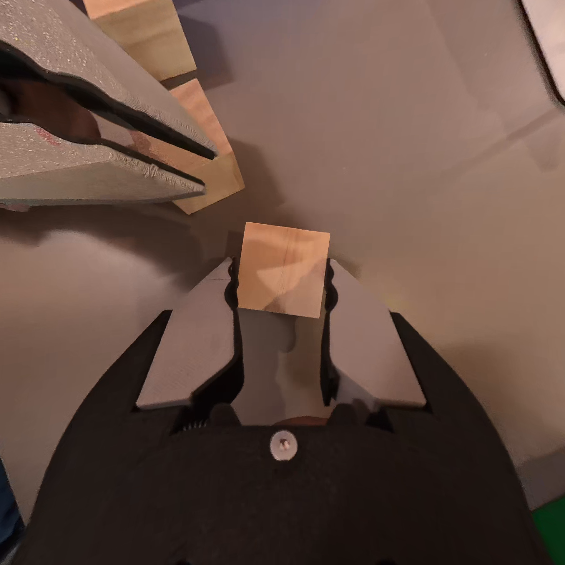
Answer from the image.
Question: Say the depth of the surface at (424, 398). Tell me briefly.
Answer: Roughly 63 mm.

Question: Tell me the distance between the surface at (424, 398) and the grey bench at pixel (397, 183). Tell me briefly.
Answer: ~179 mm

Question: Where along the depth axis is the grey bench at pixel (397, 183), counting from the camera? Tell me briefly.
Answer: Approximately 192 mm.

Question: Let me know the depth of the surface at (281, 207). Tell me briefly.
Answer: Around 191 mm.

